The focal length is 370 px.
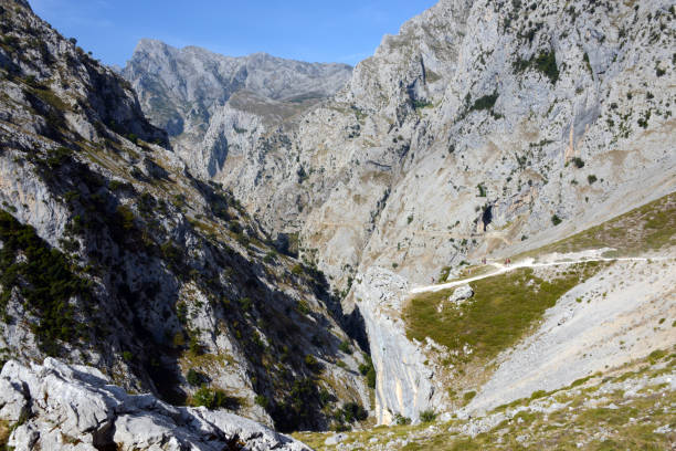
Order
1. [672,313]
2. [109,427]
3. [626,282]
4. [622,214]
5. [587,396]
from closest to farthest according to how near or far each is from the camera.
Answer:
[109,427] < [587,396] < [672,313] < [626,282] < [622,214]

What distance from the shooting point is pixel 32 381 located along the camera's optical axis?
2222cm

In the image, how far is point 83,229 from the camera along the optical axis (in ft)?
247

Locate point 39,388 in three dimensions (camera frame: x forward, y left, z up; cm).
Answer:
(2183, 1783, -972)

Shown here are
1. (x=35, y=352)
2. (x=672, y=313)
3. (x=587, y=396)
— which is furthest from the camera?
(x=35, y=352)

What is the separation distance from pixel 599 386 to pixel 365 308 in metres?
45.5

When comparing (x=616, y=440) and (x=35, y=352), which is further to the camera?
(x=35, y=352)

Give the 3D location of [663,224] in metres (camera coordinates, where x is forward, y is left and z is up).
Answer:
(64.00, -56.93, 0.10)

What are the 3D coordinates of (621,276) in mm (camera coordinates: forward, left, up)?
(49812, -38591, -6996)

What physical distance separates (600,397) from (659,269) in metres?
28.0

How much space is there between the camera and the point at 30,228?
6931 centimetres

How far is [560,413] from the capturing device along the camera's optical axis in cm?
2764

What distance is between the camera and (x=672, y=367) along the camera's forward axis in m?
27.0

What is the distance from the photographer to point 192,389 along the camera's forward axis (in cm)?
7625

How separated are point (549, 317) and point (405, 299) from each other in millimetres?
23181

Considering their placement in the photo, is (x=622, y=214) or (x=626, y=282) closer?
(x=626, y=282)

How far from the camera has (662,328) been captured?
34.1 m

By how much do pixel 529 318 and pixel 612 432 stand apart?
32570 millimetres

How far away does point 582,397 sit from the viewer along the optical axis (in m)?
28.8

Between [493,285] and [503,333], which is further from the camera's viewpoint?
[493,285]

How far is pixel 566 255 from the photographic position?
64750 mm

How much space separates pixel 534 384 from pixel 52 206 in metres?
87.8

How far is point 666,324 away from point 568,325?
1249cm
